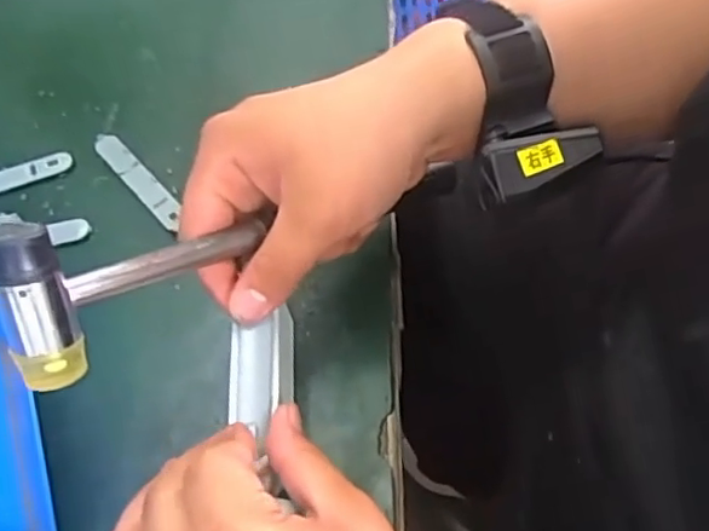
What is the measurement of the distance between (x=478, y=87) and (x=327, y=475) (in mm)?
184

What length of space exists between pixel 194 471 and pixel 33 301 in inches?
3.29

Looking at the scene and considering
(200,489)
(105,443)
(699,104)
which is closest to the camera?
(200,489)

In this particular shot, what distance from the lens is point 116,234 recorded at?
0.439 meters

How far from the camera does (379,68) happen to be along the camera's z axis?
0.325m

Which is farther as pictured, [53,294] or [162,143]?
[162,143]

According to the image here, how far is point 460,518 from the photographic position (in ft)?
3.202

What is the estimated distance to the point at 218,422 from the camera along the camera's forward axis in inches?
14.69

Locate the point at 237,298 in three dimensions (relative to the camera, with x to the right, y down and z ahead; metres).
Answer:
(-0.052, 0.016, 0.330)

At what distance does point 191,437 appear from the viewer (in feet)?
1.219

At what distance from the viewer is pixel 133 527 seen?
0.279m

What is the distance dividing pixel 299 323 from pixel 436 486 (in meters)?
0.702

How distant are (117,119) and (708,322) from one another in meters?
0.381

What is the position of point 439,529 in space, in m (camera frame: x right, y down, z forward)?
(0.123, 0.379, 0.965)

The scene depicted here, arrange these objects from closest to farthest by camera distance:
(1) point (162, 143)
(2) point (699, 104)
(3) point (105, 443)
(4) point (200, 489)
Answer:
(4) point (200, 489) < (2) point (699, 104) < (3) point (105, 443) < (1) point (162, 143)

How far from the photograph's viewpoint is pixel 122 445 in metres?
0.371

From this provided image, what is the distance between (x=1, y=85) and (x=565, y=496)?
45.1cm

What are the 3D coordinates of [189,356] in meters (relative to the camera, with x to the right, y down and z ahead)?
(-0.088, 0.050, 0.389)

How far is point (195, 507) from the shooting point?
0.250 m

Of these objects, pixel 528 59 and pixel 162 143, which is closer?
pixel 528 59

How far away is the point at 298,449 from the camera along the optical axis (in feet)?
0.975

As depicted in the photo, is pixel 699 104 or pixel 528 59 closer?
pixel 699 104

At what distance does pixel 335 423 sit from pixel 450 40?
0.193 meters
